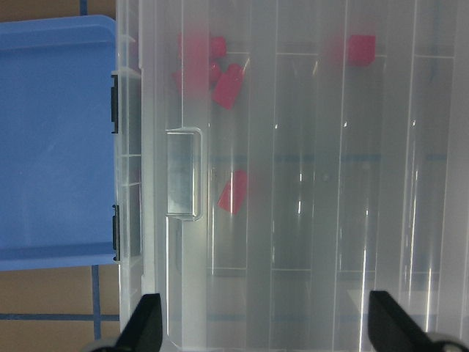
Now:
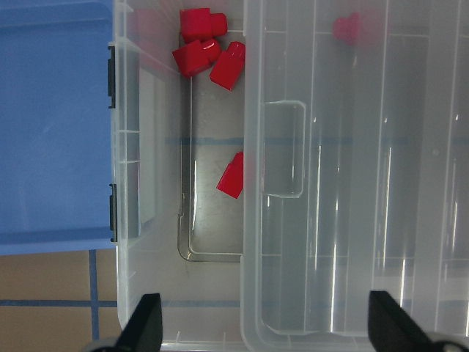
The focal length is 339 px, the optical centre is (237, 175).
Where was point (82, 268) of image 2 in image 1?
[85, 282]
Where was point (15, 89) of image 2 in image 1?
[21, 108]
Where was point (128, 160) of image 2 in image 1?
[130, 183]
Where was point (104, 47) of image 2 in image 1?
[106, 70]
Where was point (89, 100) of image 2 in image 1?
[92, 119]
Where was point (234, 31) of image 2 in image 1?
[232, 53]
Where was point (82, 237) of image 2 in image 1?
[85, 253]
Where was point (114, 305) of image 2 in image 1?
[117, 319]
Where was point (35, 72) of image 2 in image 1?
[40, 92]
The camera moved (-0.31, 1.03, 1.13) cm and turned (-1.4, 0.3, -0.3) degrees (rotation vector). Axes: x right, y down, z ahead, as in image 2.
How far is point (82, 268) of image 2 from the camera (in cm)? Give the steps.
Match in image 1: (85, 282)
Lens distortion: small
Without the rotation = (85, 282) rotated by (1.4, -0.3, 0.3) degrees = (83, 272)
Parallax in y = 272 - 268 = 4 px, too small to triangulate
Estimated depth ≈ 47.7 cm
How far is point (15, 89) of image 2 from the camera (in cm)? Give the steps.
Match in image 1: (21, 108)
Lens distortion: small
Without the rotation = (21, 108) rotated by (1.4, -0.3, 0.3) degrees = (18, 98)
Parallax in y = 98 - 89 = 9 px, too small to triangulate
Estimated depth ≈ 45.2 cm
